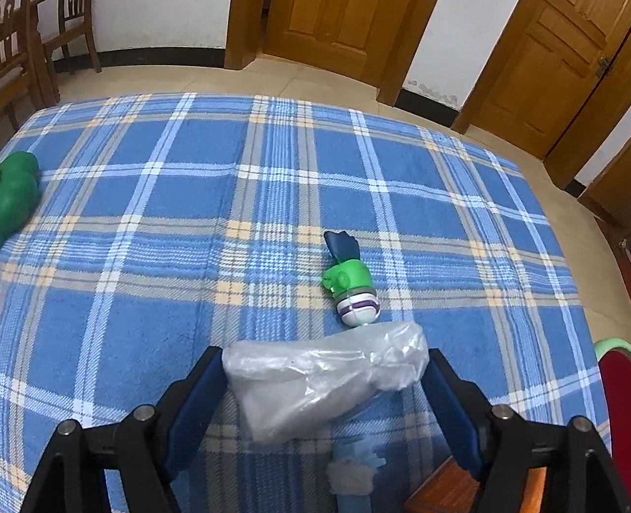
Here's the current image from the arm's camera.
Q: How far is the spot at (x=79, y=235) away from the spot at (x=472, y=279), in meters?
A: roughly 0.241 m
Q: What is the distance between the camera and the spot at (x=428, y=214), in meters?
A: roughly 0.194 m
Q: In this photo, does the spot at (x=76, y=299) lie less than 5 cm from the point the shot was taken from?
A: no
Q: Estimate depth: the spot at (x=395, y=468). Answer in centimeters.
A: roughly 10.4 cm
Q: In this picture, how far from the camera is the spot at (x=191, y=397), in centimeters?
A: roughly 7.8 cm
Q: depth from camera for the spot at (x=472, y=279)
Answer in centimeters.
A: roughly 16.8 cm
